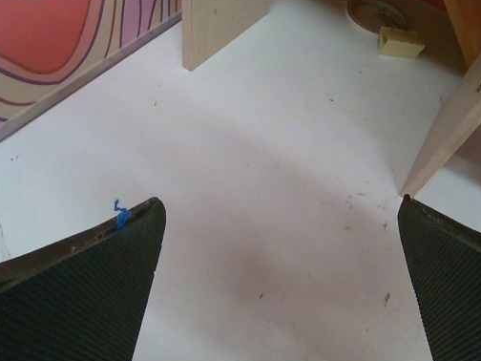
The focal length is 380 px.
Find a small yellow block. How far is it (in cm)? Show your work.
Position in the image: (396, 42)
Edges: (380, 40), (424, 45)
Apparent span = √((424 - 380)² + (45 - 40)²) = 44 px
Actual span ≈ 5.4 cm
Distance from the camera = focal length · actual span / apparent span = 380 · 5.4 / 44 = 46.6 cm
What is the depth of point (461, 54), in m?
0.51
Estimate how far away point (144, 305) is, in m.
0.13
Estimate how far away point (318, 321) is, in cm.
26.8
